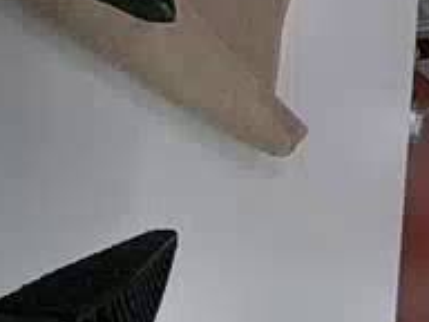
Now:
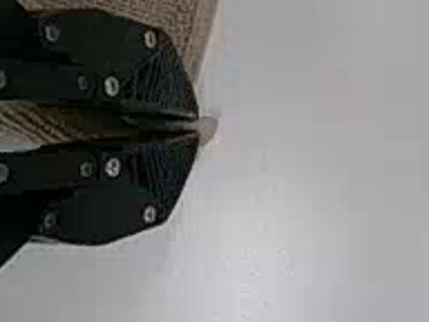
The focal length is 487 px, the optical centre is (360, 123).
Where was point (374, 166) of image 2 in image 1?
[344, 162]
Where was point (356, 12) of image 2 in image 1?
[328, 71]
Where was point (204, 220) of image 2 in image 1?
[273, 188]
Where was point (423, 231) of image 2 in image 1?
[373, 205]
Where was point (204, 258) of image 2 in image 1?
[274, 210]
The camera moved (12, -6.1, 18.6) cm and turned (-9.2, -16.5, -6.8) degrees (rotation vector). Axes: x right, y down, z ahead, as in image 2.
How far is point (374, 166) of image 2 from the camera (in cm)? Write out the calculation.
Same point in image 1: (344, 162)
Lens distortion: small
Without the rotation = (344, 162) rotated by (9.2, 16.5, 6.8) degrees = (487, 90)
Disparity in x = 487 - 374 = 113 px
Pixels from centre = 487 - 360 = 127 px
Depth = (focal length * move right - pixels from centre * move ahead) / disparity = (487 * 12 - 127 * 18.6) / 113 = (5844 - 2362.2) / 113 = 3481.8 / 113 = 30.8 cm
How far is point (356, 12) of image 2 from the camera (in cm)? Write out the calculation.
Same point in image 1: (328, 71)
Lens distortion: small
Without the rotation = (328, 71) rotated by (9.2, 16.5, 6.8) degrees = (483, -8)
Disparity in x = 483 - 356 = 127 px
Pixels from centre = 483 - 360 = 123 px
Depth = (focal length * move right - pixels from centre * move ahead) / disparity = (487 * 12 - 123 * 18.6) / 127 = (5844 - 2287.8) / 127 = 3556.2 / 127 = 28.0 cm
